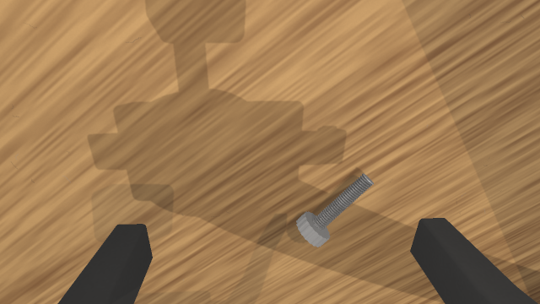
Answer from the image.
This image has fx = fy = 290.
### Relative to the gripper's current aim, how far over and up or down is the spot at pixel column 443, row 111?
11.1 centimeters right and 0.8 centimeters up, then it's aligned.

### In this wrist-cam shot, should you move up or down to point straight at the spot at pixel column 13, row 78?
Shift up, then it points at the spot at pixel column 13, row 78.

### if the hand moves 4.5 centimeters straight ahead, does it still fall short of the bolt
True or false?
true

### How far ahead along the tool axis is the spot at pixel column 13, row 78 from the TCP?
Approximately 9.0 centimeters.

